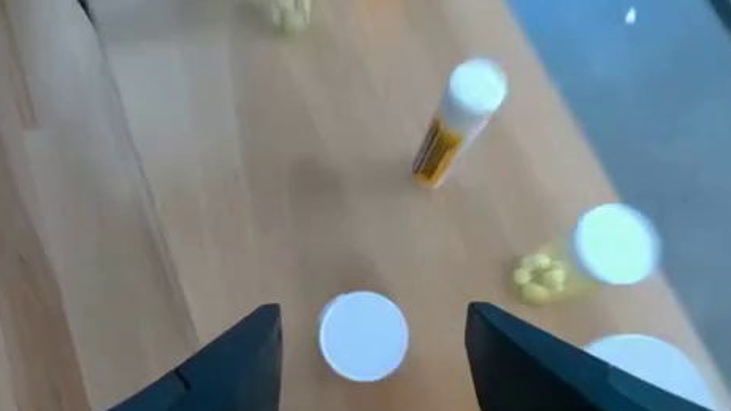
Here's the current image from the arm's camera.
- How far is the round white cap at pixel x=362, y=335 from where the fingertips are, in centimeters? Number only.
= 4.3
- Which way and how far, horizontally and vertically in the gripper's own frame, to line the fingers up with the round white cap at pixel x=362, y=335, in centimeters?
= left: 0.2 and down: 2.4
